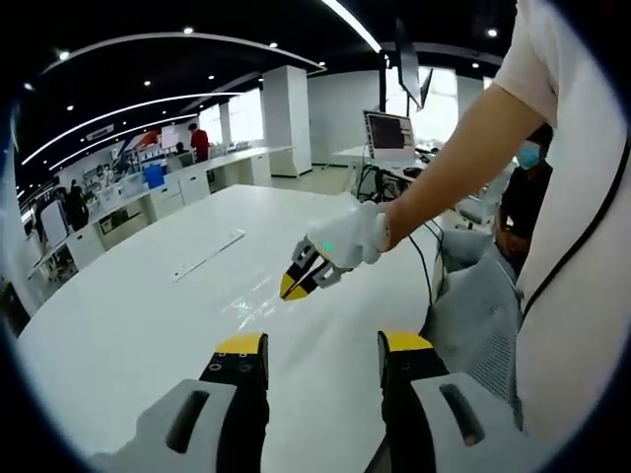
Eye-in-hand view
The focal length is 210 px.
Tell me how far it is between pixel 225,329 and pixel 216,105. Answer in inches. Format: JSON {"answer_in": 274.2}
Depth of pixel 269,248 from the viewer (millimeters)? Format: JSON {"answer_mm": 589}
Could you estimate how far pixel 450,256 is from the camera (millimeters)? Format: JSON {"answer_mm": 990}
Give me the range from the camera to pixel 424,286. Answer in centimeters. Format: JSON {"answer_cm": 42.0}
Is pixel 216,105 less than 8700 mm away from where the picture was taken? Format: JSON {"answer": true}
